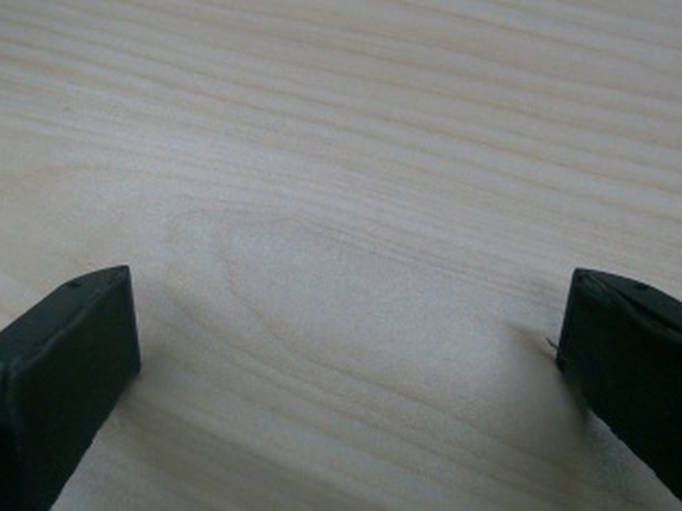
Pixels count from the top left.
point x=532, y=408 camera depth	3.9 in.
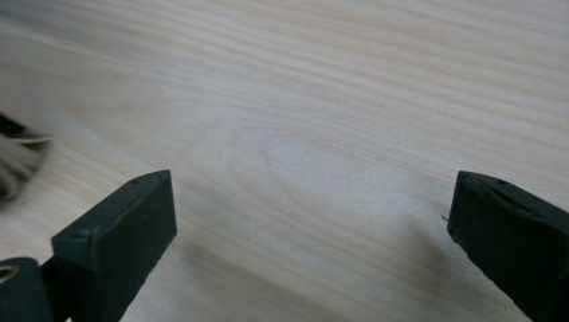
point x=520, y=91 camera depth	5.1 in.
